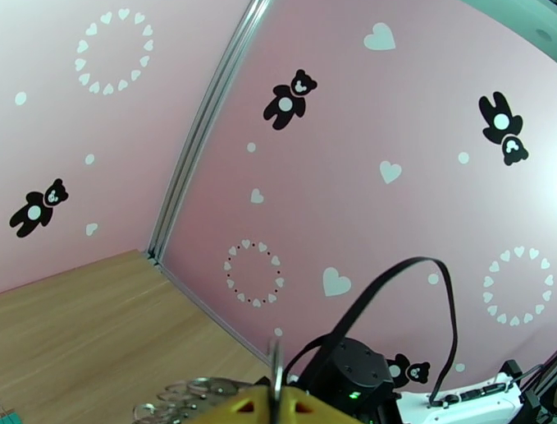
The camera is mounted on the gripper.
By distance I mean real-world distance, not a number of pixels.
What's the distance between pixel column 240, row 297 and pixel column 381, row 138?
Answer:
My estimate is 520 mm.
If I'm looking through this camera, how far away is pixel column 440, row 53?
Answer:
Estimated at 579 mm.
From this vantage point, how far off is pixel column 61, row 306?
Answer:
About 606 mm from the camera.
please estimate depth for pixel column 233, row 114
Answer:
About 815 mm.
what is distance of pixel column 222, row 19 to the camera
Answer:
I'd say 701 mm.
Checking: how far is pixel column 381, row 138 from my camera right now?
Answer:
Approximately 667 mm.
